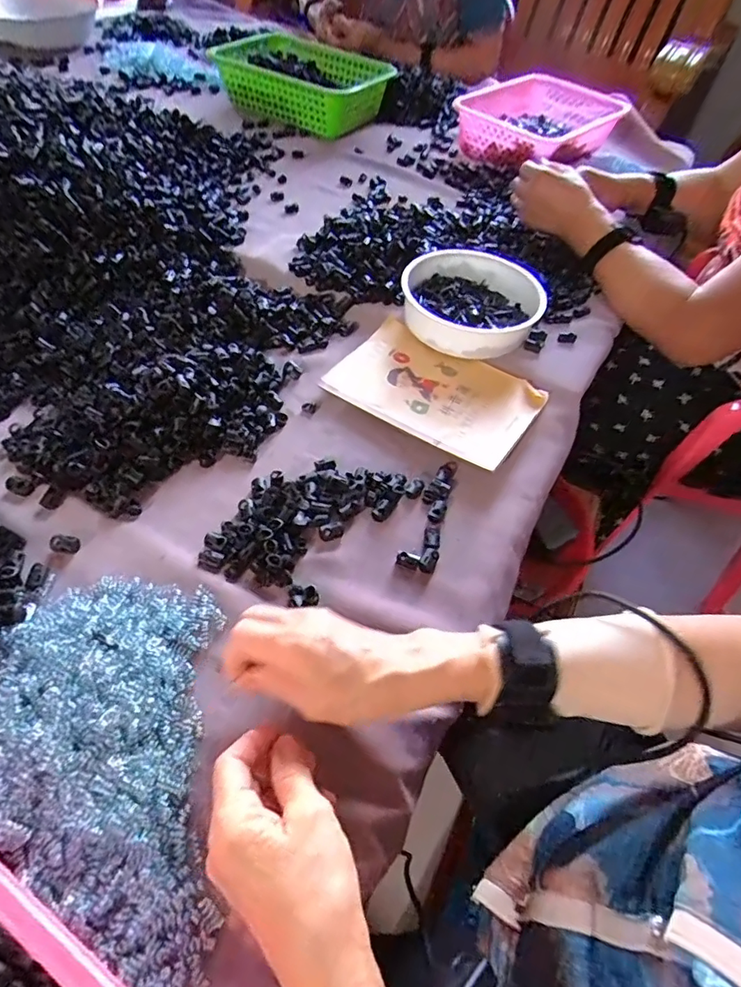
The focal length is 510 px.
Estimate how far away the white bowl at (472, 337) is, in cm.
60.1
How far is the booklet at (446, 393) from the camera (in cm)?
54.3
